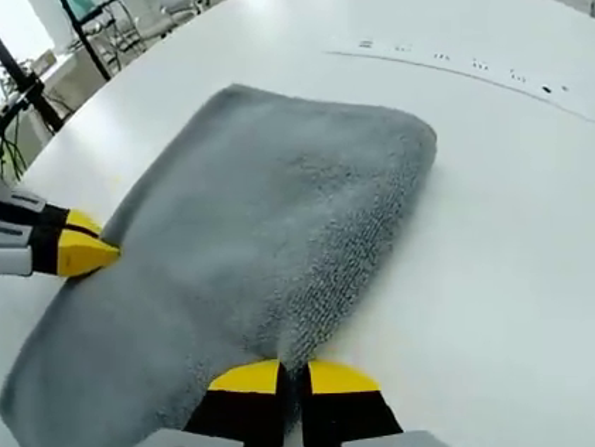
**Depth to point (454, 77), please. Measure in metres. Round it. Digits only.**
0.22

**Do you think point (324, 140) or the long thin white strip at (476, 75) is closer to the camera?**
point (324, 140)

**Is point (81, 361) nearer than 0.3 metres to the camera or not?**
yes

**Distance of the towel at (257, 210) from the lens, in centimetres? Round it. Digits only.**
16

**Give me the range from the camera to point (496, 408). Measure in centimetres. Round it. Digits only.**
9

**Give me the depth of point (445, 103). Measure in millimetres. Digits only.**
206

